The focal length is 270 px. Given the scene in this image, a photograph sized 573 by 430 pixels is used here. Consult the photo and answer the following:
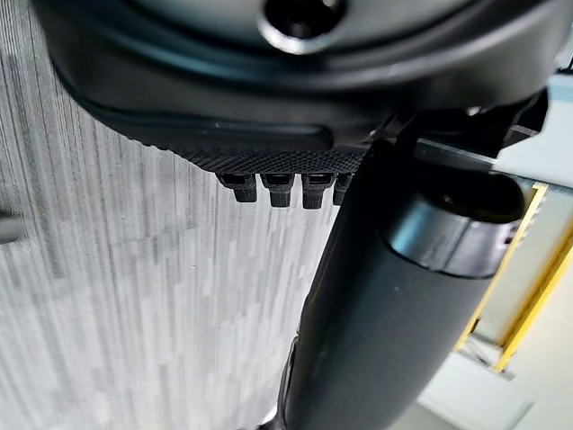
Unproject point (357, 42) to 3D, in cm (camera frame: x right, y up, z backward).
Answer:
(1.2, 2.8, -4.5)

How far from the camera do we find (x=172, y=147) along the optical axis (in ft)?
0.258

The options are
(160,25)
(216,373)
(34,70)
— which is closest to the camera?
(160,25)

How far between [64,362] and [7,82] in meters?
0.620

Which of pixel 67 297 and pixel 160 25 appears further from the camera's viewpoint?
pixel 67 297

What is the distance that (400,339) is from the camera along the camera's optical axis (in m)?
0.058

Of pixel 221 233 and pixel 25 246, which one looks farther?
pixel 221 233

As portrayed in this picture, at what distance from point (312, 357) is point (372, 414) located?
0.86 inches

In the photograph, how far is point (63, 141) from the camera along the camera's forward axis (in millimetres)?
529

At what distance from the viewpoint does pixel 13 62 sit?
44.4cm

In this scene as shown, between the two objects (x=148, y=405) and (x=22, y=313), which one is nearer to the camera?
(x=22, y=313)

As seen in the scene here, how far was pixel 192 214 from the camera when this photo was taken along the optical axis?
0.798m

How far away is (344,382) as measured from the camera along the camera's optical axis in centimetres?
6.7

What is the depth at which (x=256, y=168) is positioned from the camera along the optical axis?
9.9 cm

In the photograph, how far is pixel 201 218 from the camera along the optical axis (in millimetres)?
824

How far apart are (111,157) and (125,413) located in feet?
2.717

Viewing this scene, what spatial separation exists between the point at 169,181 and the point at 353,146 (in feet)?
2.352

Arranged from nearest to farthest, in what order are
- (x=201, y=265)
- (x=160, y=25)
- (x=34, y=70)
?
1. (x=160, y=25)
2. (x=34, y=70)
3. (x=201, y=265)

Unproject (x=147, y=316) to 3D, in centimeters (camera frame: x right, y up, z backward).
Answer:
(-40.6, -29.6, -80.7)

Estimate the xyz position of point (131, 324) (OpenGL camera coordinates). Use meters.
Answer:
(-0.435, -0.308, -0.779)

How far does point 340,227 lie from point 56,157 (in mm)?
648

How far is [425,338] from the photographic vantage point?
57mm

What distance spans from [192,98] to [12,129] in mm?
610
